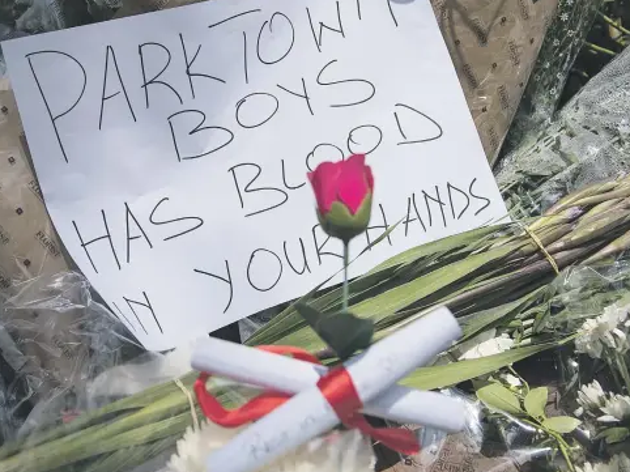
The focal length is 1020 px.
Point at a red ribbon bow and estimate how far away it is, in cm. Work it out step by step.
Position in the image: (330, 390)
Endpoints: (194, 385), (411, 432)
Size in the image = √((411 - 194)² + (432 - 385)²) = 222 px
Actual size ≈ 12.7 cm
Distance from the camera = focal length · actual size / size in the image = 1020 · 12.7 / 222 = 58.4 cm
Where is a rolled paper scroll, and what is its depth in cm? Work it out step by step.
Position in the image: (310, 374)
Endpoints: (192, 353), (464, 419)
Size in the image = √((464 - 192)² + (419 - 353)²) = 280 px
Actual size ≈ 16.1 cm
Distance from the camera = focal length · actual size / size in the image = 1020 · 16.1 / 280 = 58.6 cm
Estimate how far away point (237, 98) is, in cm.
80.3
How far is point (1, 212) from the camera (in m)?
0.740
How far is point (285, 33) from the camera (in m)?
0.818
